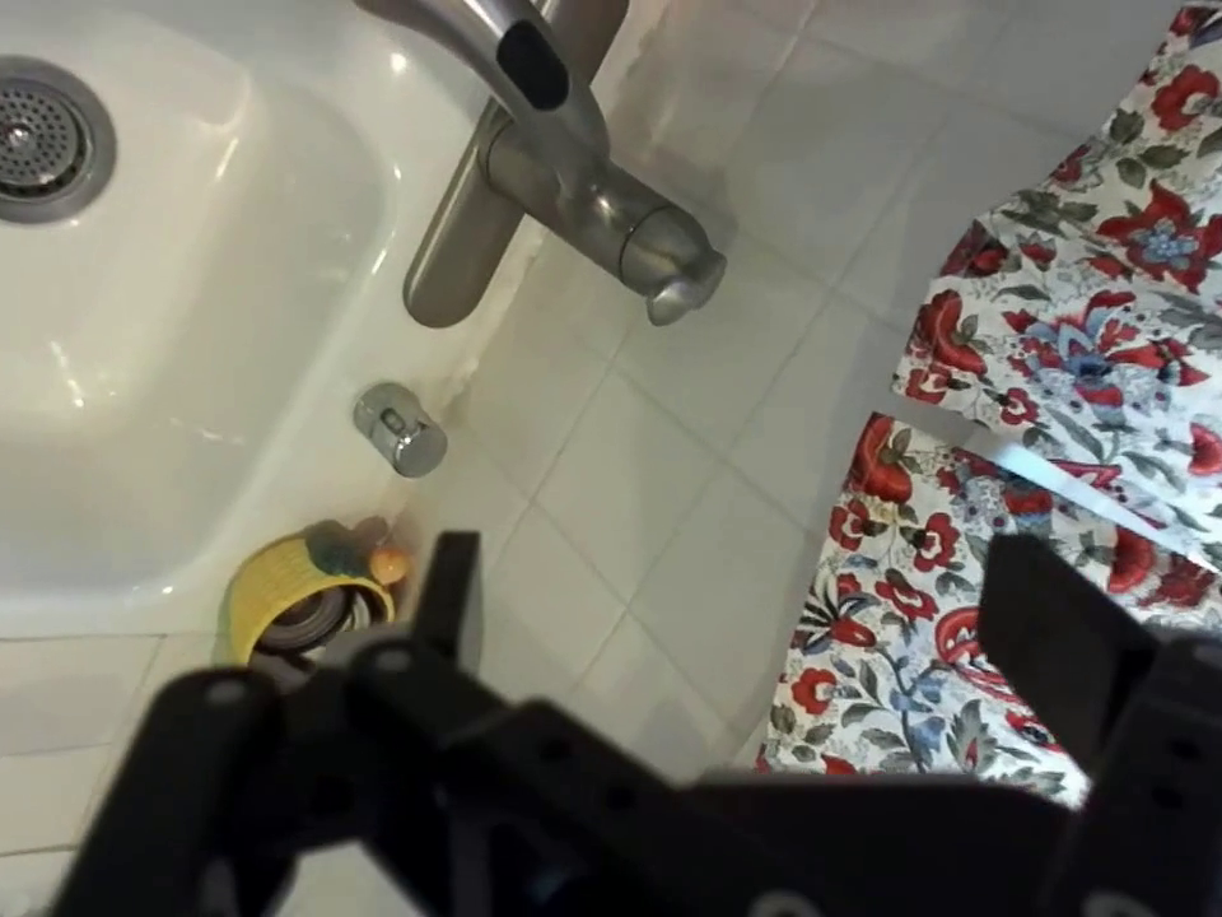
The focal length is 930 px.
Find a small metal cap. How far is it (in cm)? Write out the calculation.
Location: (404, 431)
Endpoints: (365, 389), (435, 467)
Apparent size = √((435 − 365)² + (467 − 389)²) = 105 px
True size ≈ 7.6 cm
Distance = focal length × true size / apparent size = 930 × 7.6 / 105 = 67.3 cm
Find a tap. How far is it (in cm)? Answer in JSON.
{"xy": [573, 205], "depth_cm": 51.1}
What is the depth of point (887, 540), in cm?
38.9
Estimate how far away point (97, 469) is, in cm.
72.6
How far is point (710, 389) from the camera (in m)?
0.56
